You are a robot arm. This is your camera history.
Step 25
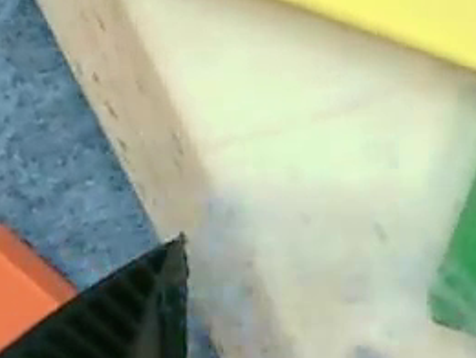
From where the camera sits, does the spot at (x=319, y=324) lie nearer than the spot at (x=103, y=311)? nope
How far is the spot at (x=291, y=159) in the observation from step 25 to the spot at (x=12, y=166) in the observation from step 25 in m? The estimated distance from the spot at (x=12, y=166) in the observation from step 25 to the spot at (x=291, y=159) in the observation from step 25 is 0.045 m.
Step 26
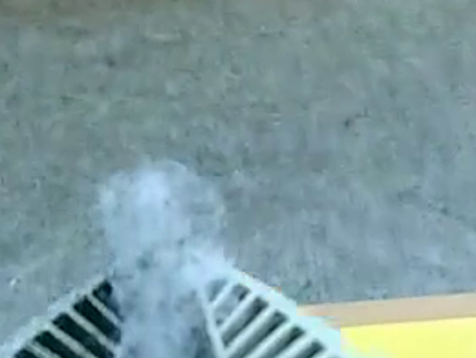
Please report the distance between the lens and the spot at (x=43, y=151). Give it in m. The distance between the camera and the spot at (x=43, y=151) comes out to 0.329 m.
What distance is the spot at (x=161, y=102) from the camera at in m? Relative to the camera, the spot at (x=161, y=102) sits at a depth of 0.354 m.
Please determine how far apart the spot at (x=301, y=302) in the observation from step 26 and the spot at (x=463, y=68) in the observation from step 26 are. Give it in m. In the real scene, the spot at (x=301, y=302) in the observation from step 26 and the spot at (x=463, y=68) in the observation from step 26 are separated by 0.156 m, point to point.
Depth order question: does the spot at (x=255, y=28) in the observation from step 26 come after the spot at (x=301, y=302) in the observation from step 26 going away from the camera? yep
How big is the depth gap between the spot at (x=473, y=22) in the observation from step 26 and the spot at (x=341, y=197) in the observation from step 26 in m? Along the viewing axis, the spot at (x=473, y=22) in the observation from step 26 lies beyond the spot at (x=341, y=197) in the observation from step 26 by 0.085 m.
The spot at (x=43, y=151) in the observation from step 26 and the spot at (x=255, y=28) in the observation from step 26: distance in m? The actual distance between the spot at (x=43, y=151) in the observation from step 26 and the spot at (x=255, y=28) in the observation from step 26 is close to 0.124 m.
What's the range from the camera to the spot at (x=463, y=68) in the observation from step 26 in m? Relative to the camera, the spot at (x=463, y=68) in the observation from step 26 sits at a depth of 0.381 m.
